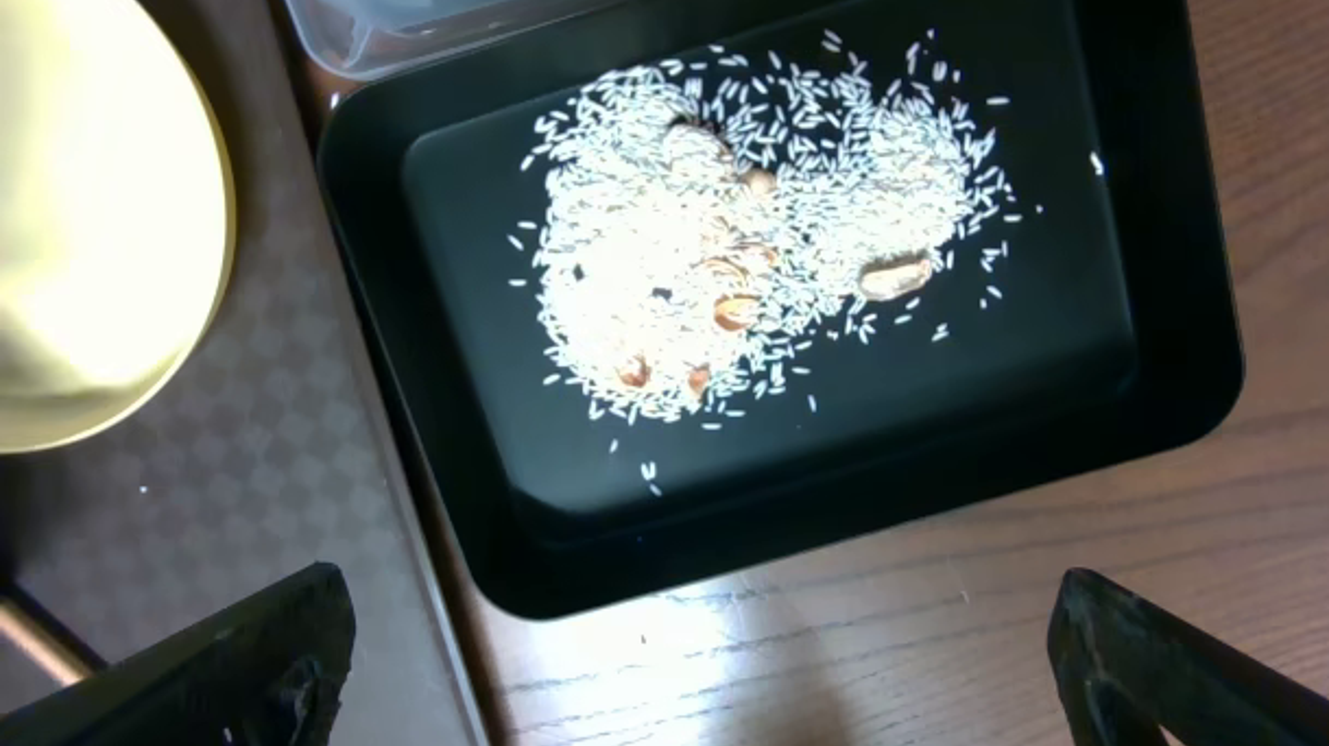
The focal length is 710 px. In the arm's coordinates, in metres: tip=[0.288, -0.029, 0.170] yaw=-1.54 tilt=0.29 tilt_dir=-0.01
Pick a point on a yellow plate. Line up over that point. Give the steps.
Yellow plate: at (114, 158)
Spot straight below the gripper: (687, 397)
Offset right in the picture ≈ -0.209 m
Offset up in the picture ≈ 0.087 m
Picture right, in the arm's axes = (cos(yaw), sin(yaw)) = (cos(-1.54), sin(-1.54)) = (0.031, -1.000)
Picture up, in the arm's axes = (-sin(yaw), cos(yaw)) = (1.000, 0.031)
Move = offset right · picture right + offset up · picture up = -0.209 · (0.031, -1.000) + 0.087 · (1.000, 0.031) = (0.081, 0.212) m
Goal = tip + move = (0.288, -0.029) + (0.081, 0.212) = (0.369, 0.183) m
Distance to move = √(0.081² + 0.212²) = 0.227 m
Already lined up (within 0.02 m)? 0.227 ≥ 0.02, so no
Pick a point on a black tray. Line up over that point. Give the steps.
Black tray: at (1083, 376)
Spot straight below the gripper: (687, 397)
Offset right in the picture ≈ 0.153 m
Offset up in the picture ≈ 0.009 m
Picture right, in the arm's axes = (cos(yaw), sin(yaw)) = (cos(-1.54), sin(-1.54)) = (0.031, -1.000)
Picture up, in the arm's axes = (-sin(yaw), cos(yaw)) = (1.000, 0.031)
Move = offset right · picture right + offset up · picture up = 0.153 · (0.031, -1.000) + 0.009 · (1.000, 0.031) = (0.014, -0.153) m
Goal = tip + move = (0.288, -0.029) + (0.014, -0.153) = (0.302, -0.182) m
Distance to move = √(0.014² + (-0.153)²) = 0.154 m
Already lined up (within 0.02 m)? 0.154 ≥ 0.02, so no
